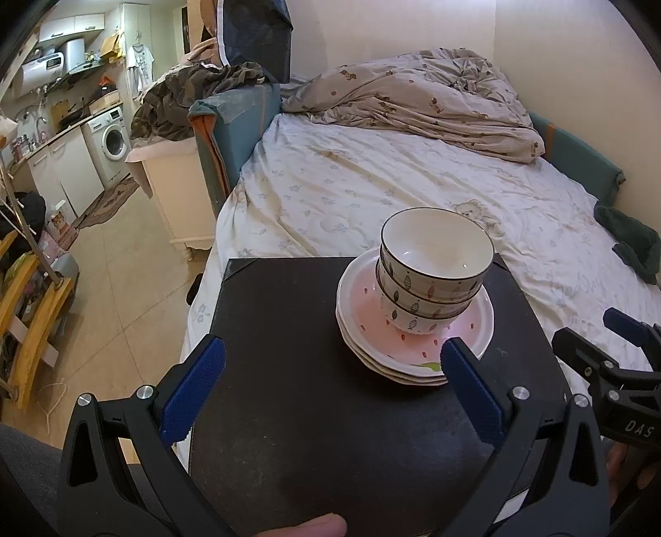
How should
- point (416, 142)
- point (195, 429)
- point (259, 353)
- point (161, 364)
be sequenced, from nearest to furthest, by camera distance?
point (195, 429) < point (259, 353) < point (161, 364) < point (416, 142)

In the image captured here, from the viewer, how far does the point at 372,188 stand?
555 millimetres

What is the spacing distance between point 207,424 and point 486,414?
0.873 feet

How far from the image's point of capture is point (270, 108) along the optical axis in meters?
0.90

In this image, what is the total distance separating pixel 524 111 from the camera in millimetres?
925

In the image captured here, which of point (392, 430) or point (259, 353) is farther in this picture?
point (259, 353)

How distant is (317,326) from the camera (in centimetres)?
30.8

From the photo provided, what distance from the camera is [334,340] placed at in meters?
0.29

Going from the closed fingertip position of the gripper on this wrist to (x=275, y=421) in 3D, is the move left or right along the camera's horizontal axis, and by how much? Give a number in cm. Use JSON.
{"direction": "left", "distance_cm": 5.8}

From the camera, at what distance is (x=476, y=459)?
0.18m

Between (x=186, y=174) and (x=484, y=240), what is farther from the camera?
(x=186, y=174)

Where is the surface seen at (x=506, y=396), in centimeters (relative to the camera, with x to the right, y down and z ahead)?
(5.6, 4.2, 5.9)

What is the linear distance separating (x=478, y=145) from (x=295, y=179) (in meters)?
0.78

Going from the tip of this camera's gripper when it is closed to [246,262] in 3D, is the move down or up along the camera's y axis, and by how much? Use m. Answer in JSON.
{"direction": "up", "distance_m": 0.039}

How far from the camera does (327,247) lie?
41.4 cm

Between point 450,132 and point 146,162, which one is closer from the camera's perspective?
point 146,162

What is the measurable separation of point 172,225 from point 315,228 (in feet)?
2.49

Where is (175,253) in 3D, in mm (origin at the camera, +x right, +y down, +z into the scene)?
(-757, -58, 1068)

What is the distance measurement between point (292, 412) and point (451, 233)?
254 mm

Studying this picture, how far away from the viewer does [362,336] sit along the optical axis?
25.9 centimetres

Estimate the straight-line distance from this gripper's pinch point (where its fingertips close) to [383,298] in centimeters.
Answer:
13.0

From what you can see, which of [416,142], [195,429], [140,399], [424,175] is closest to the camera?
[140,399]

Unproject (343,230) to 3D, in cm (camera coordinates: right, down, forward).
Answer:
(2.0, -6.2, 44.9)

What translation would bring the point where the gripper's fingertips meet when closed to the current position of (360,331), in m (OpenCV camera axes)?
(0.031, 0.036, 0.135)

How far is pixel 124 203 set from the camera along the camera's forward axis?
150.7 cm

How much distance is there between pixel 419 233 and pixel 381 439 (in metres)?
0.22

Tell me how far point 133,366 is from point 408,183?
1069 mm
